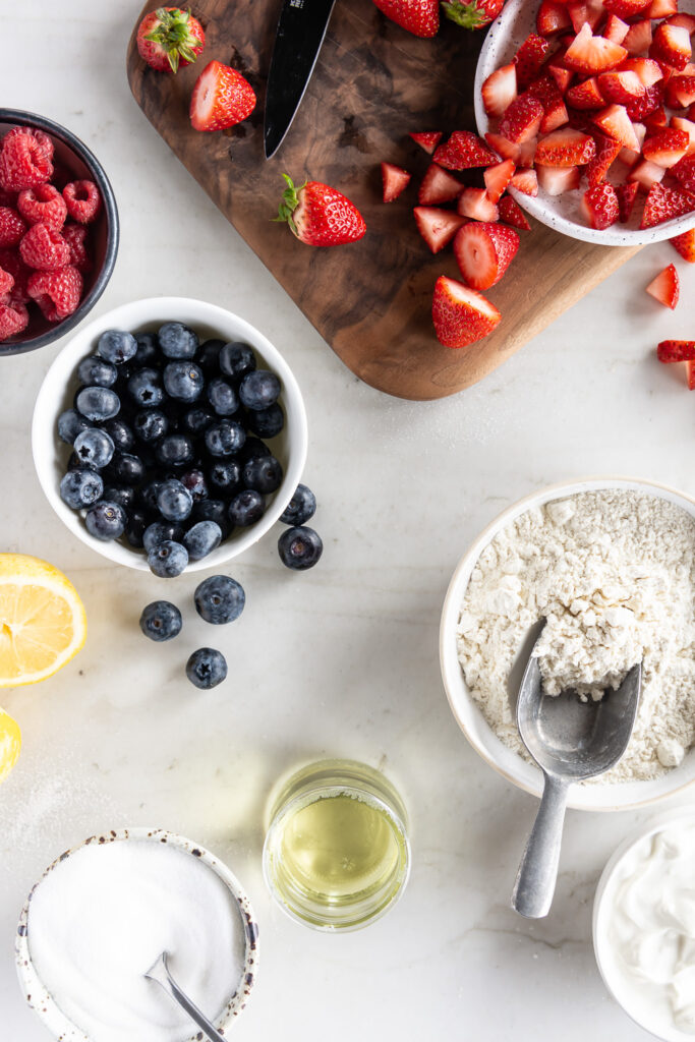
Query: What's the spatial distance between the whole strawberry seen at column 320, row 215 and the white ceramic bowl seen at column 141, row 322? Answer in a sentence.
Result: The straight-line distance between the whole strawberry seen at column 320, row 215 and the white ceramic bowl seen at column 141, row 322 is 0.079 metres.
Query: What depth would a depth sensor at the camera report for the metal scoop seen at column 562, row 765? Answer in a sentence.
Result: The distance between the lens and the metal scoop seen at column 562, row 765 is 0.449 metres.
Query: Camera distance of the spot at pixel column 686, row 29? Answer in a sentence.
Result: The range from the camera to the spot at pixel column 686, row 29 is 0.457 metres.
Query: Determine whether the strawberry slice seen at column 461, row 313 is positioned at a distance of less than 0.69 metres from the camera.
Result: yep
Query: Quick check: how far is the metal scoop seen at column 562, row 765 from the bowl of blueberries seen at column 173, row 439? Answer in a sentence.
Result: The straight-line distance between the metal scoop seen at column 562, row 765 and the bowl of blueberries seen at column 173, row 439 is 0.187 metres.
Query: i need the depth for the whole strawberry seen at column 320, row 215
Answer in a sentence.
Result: The distance between the lens and the whole strawberry seen at column 320, row 215 is 0.462 metres.
